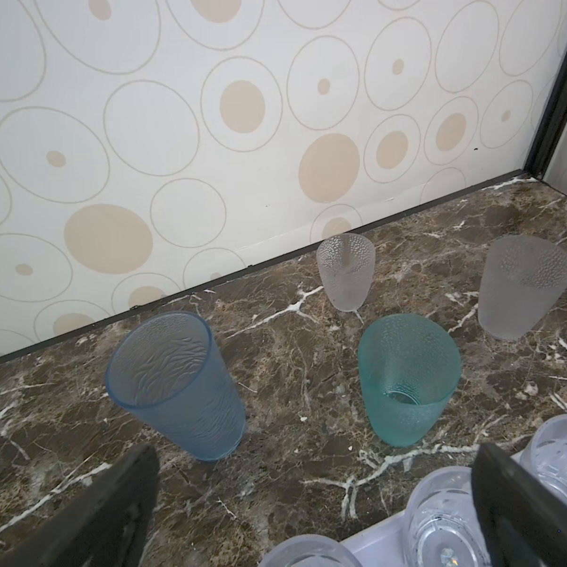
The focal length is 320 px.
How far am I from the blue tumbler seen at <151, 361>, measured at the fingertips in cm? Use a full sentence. The gap from the gripper tips to the blue tumbler seen at <151, 361> is around 23.9 cm.
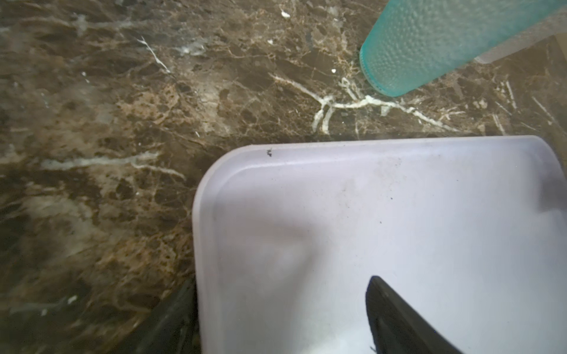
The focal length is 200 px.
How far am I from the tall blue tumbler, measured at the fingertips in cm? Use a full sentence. The gap from the gripper tips to the tall blue tumbler is around 16.5 cm.
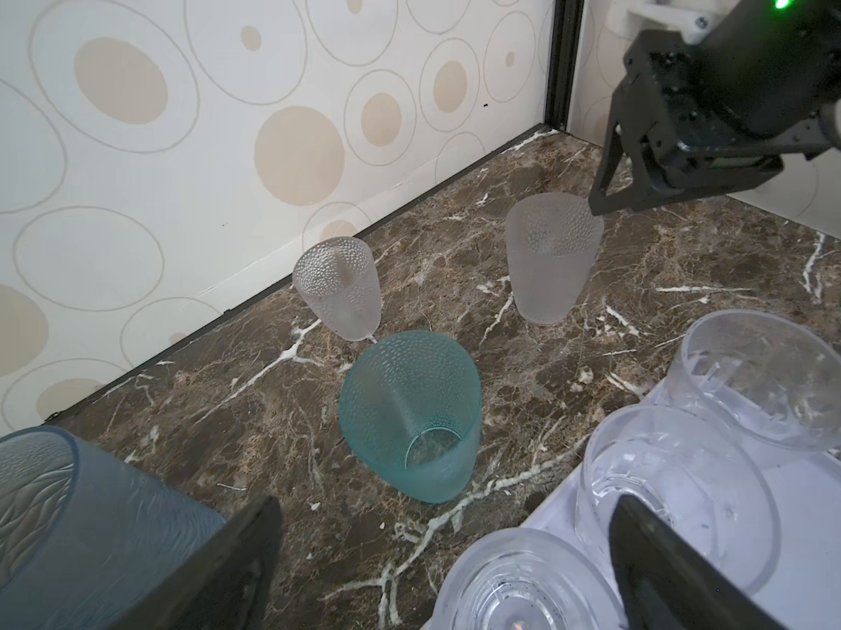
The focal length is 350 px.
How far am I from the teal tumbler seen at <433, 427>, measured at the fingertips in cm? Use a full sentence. The gap from the gripper tips to the teal tumbler seen at <433, 427> is around 20.7 cm.
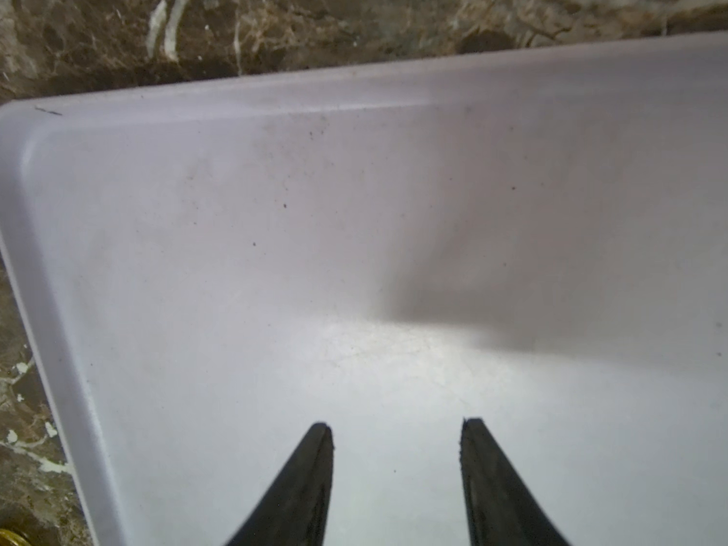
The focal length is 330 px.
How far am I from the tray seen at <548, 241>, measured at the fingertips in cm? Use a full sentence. The gap from the gripper tips to the tray is around 7.5 cm.
